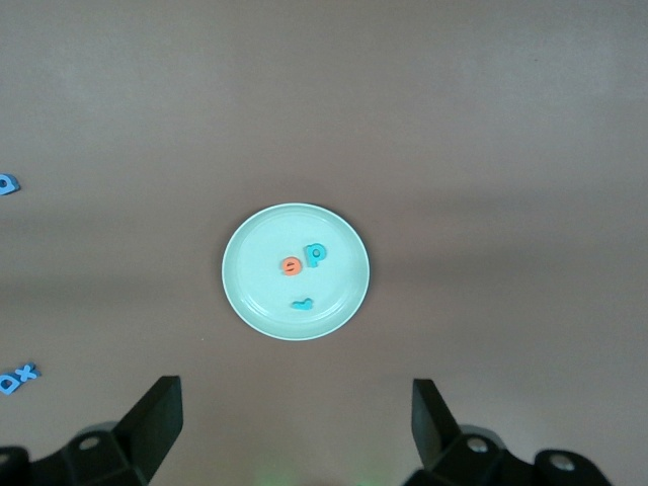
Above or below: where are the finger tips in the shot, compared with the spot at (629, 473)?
above
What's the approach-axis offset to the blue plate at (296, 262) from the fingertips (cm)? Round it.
about 38 cm
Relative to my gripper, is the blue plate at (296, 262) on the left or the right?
left
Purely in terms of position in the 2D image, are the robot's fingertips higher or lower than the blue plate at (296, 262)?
lower
